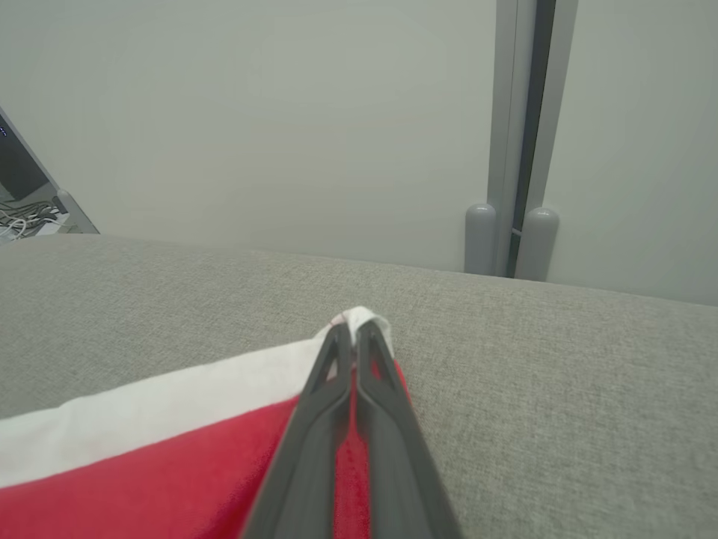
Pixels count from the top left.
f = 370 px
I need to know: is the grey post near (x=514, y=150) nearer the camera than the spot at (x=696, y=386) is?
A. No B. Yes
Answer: A
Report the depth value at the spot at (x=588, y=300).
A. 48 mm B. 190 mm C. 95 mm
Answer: B
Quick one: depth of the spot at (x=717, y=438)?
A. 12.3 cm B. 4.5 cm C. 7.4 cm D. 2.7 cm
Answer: A
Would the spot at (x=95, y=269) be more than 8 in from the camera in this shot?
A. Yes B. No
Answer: A
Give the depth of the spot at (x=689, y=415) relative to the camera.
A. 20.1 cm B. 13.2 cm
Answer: B
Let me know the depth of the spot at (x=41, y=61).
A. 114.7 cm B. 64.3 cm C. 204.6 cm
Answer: B
